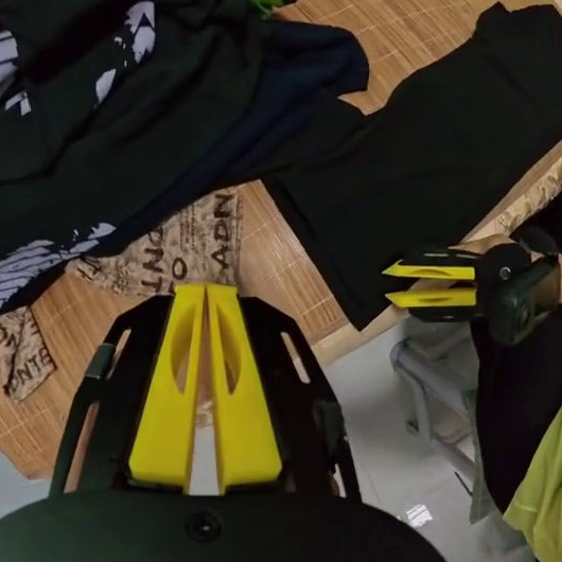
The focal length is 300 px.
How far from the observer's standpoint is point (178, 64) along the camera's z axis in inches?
11.62

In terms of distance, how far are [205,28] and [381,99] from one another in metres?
0.327

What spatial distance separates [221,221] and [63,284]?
0.954 feet

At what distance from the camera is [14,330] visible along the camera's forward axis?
38.3 cm

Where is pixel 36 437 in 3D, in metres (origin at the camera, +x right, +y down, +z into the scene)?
(-0.444, 0.302, 0.384)

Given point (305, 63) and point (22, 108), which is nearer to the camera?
point (22, 108)

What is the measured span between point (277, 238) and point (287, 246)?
0.069ft

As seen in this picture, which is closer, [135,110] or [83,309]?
[135,110]

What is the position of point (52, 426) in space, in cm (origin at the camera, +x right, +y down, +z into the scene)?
(-40.2, 27.1, 39.3)

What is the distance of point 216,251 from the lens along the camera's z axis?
17.67 inches

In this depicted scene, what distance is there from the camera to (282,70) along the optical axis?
1.315ft

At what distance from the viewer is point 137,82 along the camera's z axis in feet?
0.919

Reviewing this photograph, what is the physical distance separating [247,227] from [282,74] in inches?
9.64

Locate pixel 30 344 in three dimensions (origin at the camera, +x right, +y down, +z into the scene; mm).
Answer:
(-432, 111, 389)

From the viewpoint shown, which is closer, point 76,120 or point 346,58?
point 76,120

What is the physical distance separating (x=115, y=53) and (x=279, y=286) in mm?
392

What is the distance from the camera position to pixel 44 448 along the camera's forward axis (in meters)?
0.385

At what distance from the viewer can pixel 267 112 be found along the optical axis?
39.5 cm

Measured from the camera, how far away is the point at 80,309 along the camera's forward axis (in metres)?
0.415

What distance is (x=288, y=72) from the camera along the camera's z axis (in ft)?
1.324

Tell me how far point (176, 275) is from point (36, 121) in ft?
0.970
